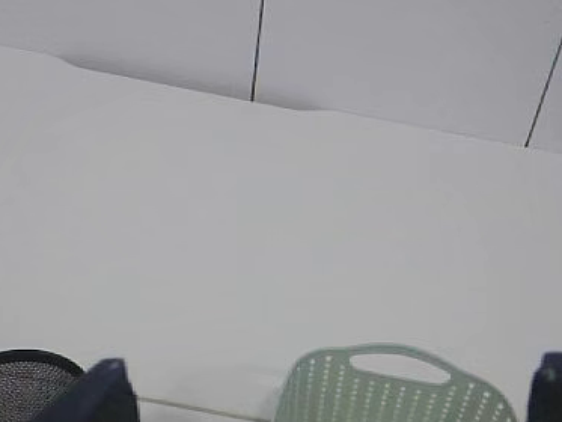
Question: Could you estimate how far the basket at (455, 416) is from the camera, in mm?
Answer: about 496 millimetres

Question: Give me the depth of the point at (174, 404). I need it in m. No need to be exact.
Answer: about 0.56 metres

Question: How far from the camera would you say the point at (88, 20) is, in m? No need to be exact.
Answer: about 1.06 metres

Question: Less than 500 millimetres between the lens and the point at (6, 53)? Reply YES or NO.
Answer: NO

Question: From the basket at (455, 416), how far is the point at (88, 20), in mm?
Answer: about 790 millimetres

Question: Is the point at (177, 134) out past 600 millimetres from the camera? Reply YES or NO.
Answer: YES

